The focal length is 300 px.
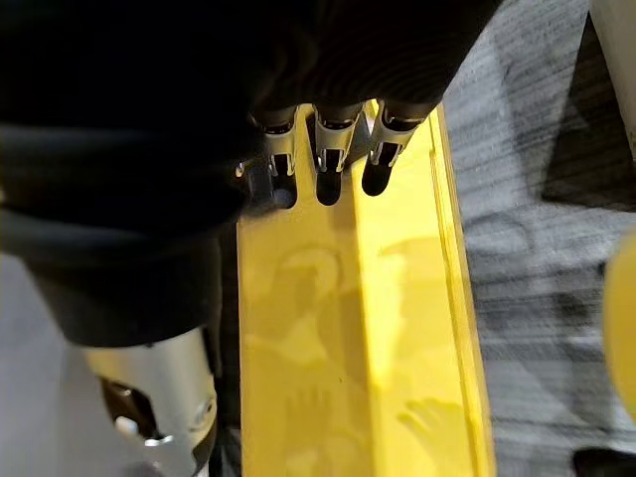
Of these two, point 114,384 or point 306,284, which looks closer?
point 114,384

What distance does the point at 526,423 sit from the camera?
0.469 m

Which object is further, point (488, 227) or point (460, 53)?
point (488, 227)

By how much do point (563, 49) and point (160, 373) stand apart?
0.741 m

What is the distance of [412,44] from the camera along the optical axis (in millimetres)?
61

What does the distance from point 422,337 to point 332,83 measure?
1.271ft

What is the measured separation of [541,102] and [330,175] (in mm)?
575

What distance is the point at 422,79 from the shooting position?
0.233 feet

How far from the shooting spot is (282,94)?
70 millimetres

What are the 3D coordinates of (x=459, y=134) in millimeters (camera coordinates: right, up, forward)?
(305, 233, 602)

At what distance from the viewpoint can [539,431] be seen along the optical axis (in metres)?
0.458

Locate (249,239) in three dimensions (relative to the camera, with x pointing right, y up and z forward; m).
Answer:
(-0.119, 0.019, 0.597)

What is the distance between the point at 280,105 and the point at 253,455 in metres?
0.611

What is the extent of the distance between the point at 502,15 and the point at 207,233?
78.6 cm

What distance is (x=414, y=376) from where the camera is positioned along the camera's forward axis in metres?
0.392

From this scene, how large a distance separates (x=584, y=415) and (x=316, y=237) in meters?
0.480

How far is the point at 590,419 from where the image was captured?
0.421 m

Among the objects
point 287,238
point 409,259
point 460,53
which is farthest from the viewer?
point 287,238

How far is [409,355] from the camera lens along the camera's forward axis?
1.304 feet

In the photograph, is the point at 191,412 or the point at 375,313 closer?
the point at 191,412

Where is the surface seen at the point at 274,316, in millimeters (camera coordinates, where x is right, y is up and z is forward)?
(-62, -121, 535)

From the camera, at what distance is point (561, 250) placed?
47.0 centimetres

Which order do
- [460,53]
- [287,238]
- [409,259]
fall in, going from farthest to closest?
[287,238] → [409,259] → [460,53]
